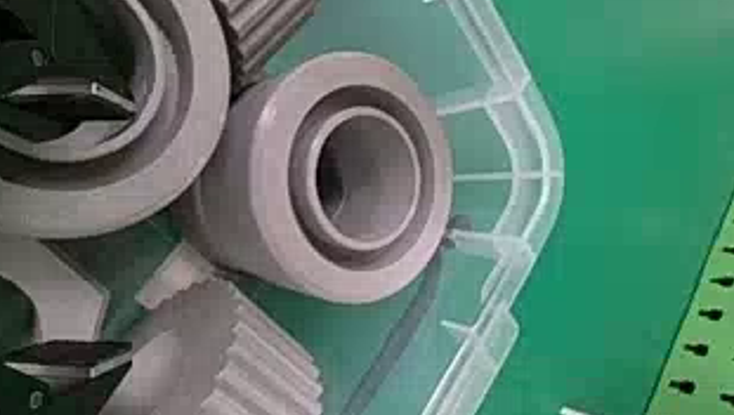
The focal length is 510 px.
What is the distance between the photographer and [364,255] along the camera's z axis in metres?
0.204

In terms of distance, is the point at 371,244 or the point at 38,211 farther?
the point at 371,244

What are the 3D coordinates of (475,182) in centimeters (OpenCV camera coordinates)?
(5.0, -1.1, 23.8)

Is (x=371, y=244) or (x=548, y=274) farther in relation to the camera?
(x=548, y=274)

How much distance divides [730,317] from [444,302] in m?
0.551

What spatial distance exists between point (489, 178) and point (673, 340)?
0.519m

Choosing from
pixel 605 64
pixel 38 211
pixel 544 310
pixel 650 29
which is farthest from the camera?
pixel 650 29

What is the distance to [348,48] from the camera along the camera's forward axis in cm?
23.1

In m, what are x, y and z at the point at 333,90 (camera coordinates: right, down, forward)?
(-0.012, -0.043, 0.191)

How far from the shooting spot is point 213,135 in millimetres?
168

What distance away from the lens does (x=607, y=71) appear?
0.520 meters

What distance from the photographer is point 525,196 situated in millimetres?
217

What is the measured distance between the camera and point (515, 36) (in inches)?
17.09

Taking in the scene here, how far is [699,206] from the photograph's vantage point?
645 millimetres

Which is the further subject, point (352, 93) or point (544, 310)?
point (544, 310)

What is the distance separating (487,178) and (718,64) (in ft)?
2.033

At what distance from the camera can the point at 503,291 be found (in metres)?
0.202

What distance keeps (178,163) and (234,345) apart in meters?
0.066

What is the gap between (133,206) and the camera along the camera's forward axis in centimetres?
15.1

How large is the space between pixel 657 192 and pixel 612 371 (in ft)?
0.681

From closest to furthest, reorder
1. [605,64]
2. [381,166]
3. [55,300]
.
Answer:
[55,300] < [381,166] < [605,64]

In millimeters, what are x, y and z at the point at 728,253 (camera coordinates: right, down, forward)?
(457, 59, 651)

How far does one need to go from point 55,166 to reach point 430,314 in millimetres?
145
